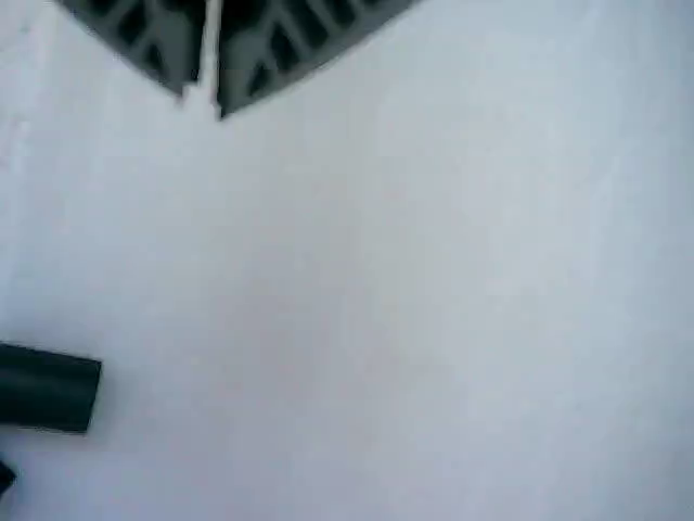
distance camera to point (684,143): 0.256 m.
